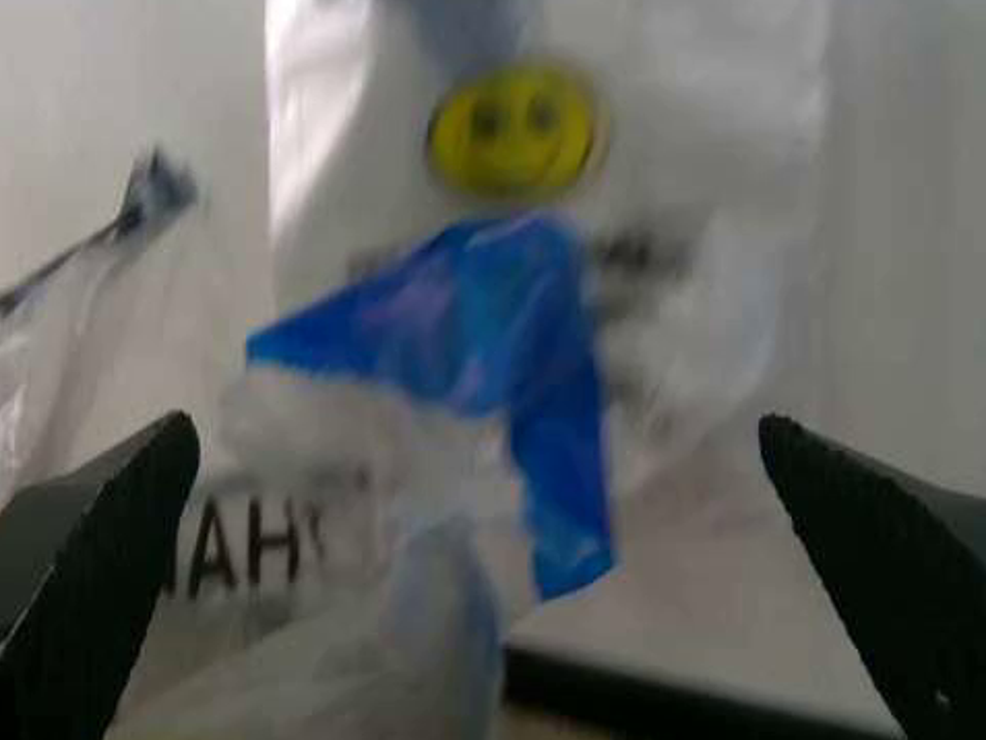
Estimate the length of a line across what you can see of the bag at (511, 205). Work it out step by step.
True span ≈ 29.8 cm
Opposite edges: (271, 205), (811, 205)
Apparent span = 811 - 271 = 540 px
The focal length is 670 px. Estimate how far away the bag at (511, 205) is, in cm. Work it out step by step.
Depth = focal length · true span / apparent span = 670 · 29.8 / 540 = 37.0 cm
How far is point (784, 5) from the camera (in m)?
0.296
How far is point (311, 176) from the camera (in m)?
0.416
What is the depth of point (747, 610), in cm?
46.4
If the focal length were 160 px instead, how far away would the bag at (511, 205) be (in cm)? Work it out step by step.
Depth = focal length · true span / apparent span = 160 · 29.8 / 540 = 8.8 cm
